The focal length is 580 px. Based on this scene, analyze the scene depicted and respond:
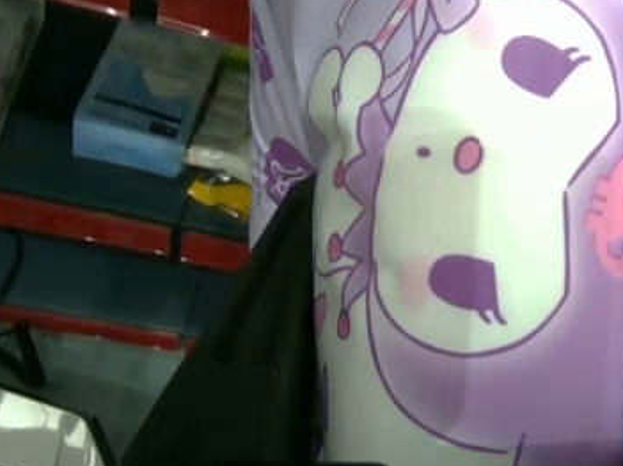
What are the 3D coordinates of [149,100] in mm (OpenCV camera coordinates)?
(-185, -156, 710)

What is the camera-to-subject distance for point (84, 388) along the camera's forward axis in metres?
1.114

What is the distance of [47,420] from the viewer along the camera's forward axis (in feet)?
2.914

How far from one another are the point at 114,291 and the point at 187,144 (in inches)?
18.53

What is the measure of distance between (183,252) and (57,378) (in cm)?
52.7

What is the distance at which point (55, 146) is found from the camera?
2.360ft

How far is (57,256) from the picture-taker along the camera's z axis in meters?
1.082

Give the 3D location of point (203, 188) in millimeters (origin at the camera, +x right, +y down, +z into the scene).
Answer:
(-126, -53, 722)

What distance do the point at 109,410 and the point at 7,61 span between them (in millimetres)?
652

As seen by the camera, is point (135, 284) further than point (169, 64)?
Yes

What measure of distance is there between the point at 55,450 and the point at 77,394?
23.8 cm

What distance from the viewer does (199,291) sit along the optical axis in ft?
3.587

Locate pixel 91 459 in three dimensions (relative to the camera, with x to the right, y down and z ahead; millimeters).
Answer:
(-301, 318, 879)

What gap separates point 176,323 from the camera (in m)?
1.079

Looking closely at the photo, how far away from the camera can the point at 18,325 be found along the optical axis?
1.074m

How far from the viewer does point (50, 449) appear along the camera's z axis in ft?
2.883

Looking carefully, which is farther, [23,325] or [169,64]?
[23,325]

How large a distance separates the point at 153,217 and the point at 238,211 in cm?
9.7

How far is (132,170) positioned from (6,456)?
45.2cm

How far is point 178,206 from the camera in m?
0.719
